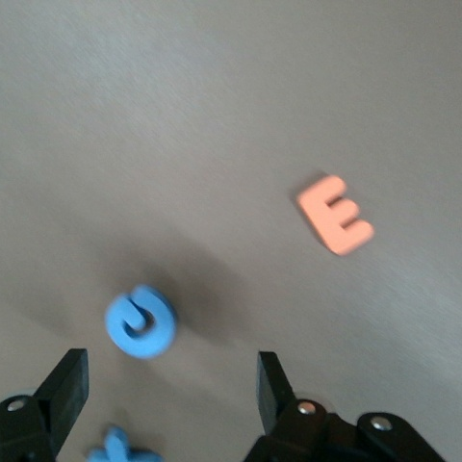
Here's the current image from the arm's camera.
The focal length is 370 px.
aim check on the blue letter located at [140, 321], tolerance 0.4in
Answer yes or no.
no
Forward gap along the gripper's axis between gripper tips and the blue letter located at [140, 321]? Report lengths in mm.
13
